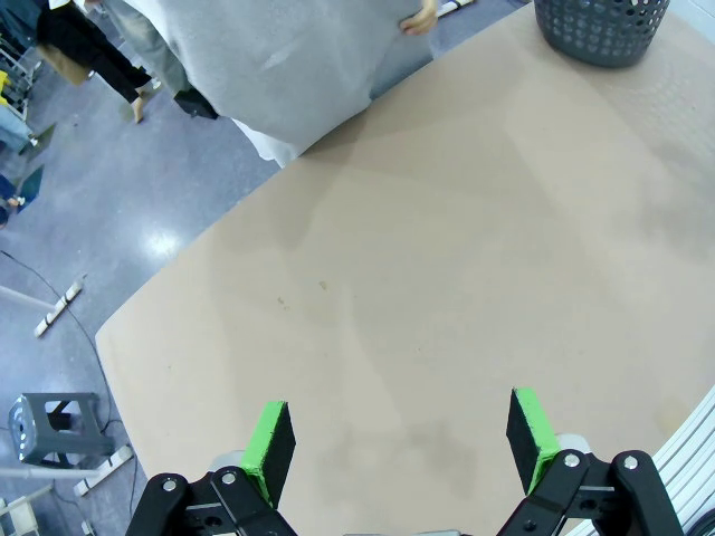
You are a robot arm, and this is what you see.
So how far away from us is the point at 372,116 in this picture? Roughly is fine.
21 inches from the camera.
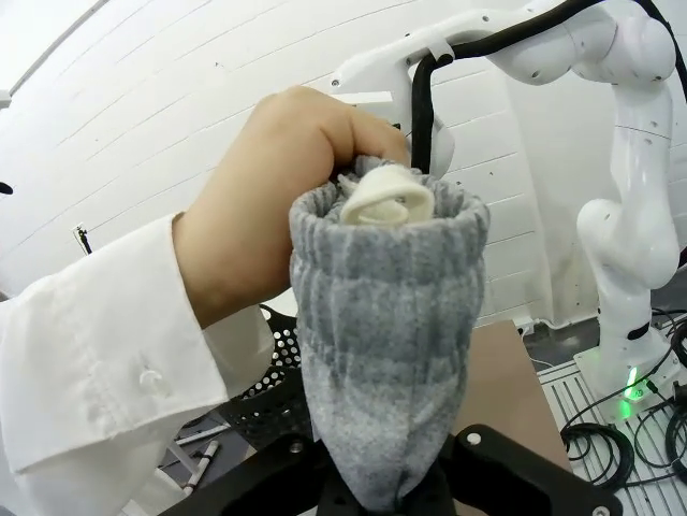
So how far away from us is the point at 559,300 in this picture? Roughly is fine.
70 inches from the camera.
